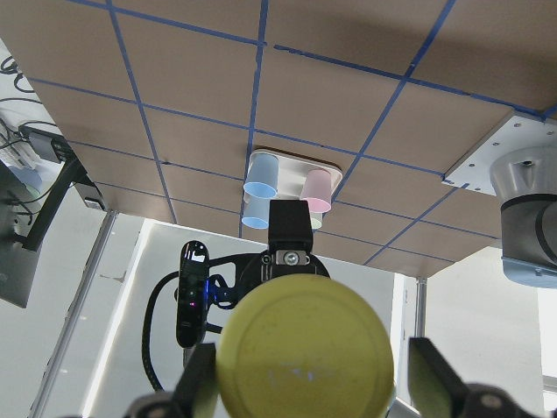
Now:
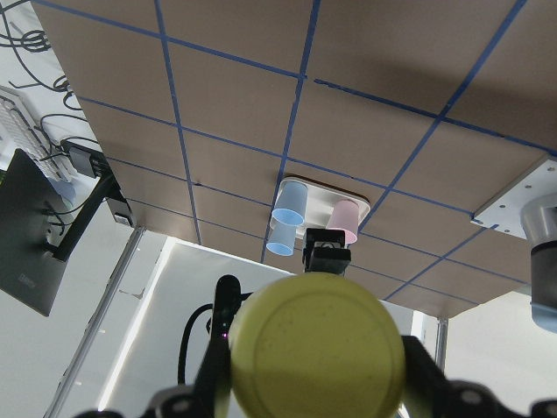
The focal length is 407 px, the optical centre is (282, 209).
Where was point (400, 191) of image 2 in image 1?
[371, 156]
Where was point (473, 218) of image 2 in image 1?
[444, 179]
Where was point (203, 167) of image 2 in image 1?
[170, 145]
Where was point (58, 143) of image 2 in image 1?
[16, 129]
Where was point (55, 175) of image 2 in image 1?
[17, 163]
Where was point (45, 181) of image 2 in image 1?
[6, 170]
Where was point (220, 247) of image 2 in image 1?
[196, 225]
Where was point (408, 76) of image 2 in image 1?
[370, 37]
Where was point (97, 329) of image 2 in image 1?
[78, 316]
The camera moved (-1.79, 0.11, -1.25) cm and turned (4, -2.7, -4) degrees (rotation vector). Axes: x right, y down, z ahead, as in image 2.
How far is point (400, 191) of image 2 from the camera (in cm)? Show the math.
In image 1: (371, 156)
Lens distortion: small
With the camera's turn undone = (371, 156) rotated by (-4, 2.7, 4) degrees = (393, 191)
Shift in x = 393 - 400 = -7 px, too small to triangulate
Estimated depth ≈ 88.1 cm
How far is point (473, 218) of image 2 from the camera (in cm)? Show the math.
In image 1: (444, 179)
Lens distortion: small
With the camera's turn undone = (444, 179) rotated by (-4, 2.7, 4) degrees = (467, 219)
Shift in x = 467 - 473 = -6 px, too small to triangulate
Estimated depth ≈ 88.5 cm
